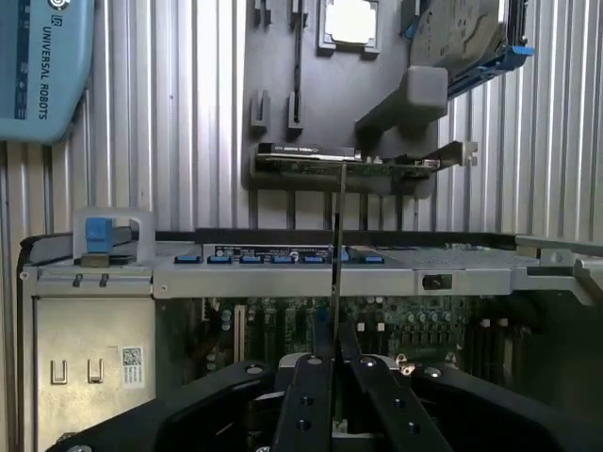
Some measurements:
<question>How much distance separates the camera from point 481,258?</question>
<answer>The estimated depth of point 481,258 from the camera is 29.9 centimeters.</answer>
<question>How much distance separates the camera from point 534,98?</question>
<answer>The estimated depth of point 534,98 from the camera is 42.3 centimeters.</answer>
<question>How much distance separates the camera from point 436,274?</question>
<answer>The estimated depth of point 436,274 from the camera is 23.4 centimeters.</answer>
<question>How much distance separates the camera from point 144,88?</question>
<answer>The estimated depth of point 144,88 from the camera is 36.7 centimeters.</answer>
